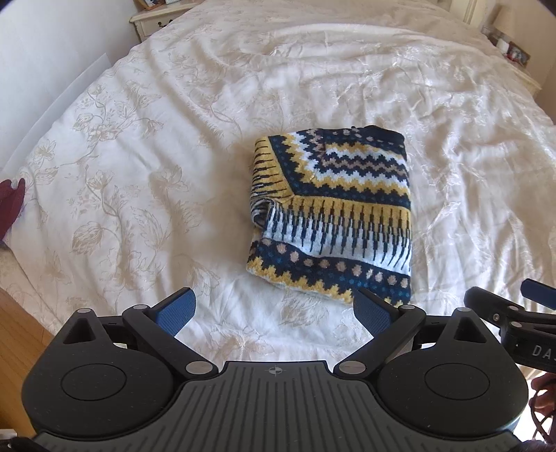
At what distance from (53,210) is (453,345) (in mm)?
476

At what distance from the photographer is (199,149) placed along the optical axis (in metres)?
0.38

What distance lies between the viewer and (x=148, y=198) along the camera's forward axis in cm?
34.4

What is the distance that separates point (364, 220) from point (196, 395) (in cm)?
27.5

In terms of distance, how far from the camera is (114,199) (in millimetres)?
331

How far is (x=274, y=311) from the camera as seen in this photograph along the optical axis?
0.904 ft

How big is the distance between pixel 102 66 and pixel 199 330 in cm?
165.5

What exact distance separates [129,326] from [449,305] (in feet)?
1.13

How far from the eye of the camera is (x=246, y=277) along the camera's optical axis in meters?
0.29

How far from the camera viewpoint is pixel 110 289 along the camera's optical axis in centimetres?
28.2

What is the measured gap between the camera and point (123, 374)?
5.2 cm

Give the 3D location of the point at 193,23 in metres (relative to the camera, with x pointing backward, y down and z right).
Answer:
(-0.655, -0.731, -0.287)

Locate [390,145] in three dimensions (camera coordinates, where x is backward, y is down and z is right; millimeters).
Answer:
(-348, -129, 173)

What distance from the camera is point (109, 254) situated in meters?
0.30

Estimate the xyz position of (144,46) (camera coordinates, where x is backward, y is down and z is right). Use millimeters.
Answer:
(-556, -559, -394)

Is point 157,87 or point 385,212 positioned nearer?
point 385,212

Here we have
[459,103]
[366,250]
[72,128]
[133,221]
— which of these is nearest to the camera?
[366,250]

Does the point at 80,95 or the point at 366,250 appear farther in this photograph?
the point at 80,95

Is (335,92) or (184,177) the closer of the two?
(184,177)

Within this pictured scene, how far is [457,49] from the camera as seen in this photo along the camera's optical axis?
65.2cm

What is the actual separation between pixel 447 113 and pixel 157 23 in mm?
1745

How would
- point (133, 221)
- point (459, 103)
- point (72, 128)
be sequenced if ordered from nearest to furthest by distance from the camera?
point (133, 221), point (72, 128), point (459, 103)

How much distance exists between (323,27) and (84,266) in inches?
33.70
